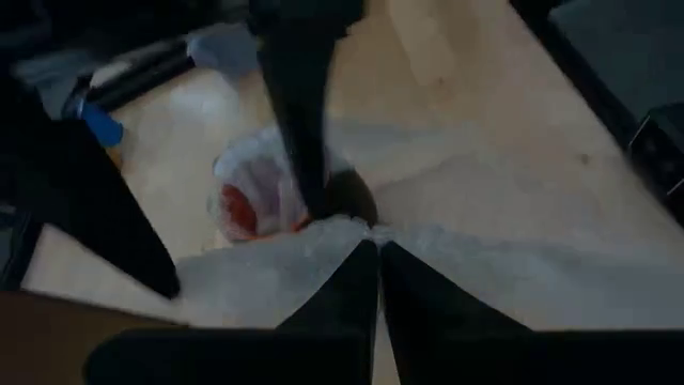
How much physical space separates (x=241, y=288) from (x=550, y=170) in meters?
0.247

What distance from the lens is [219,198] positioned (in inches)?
9.53

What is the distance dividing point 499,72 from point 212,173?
34.5 cm

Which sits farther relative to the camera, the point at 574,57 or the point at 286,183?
the point at 574,57

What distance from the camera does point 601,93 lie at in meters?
0.283

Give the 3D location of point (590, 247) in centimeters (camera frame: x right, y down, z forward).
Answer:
(16.9, 3.5, 23.6)

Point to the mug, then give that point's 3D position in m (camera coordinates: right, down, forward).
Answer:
(254, 198), at (-0.063, 0.002, 0.243)

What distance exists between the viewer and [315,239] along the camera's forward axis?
21.0cm

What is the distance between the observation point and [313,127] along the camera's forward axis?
11.8cm

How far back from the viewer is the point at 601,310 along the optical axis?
217 millimetres

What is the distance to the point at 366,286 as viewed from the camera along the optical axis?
2.90 inches

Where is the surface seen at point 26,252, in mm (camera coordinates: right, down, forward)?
(-483, 86, 519)

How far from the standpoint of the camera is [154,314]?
36.4 centimetres

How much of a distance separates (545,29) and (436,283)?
363mm

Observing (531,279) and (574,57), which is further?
(574,57)

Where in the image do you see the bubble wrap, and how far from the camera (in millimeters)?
(344,227), 206 millimeters

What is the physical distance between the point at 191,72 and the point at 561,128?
1.810 ft

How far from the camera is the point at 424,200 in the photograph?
301 millimetres

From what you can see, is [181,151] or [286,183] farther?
[181,151]
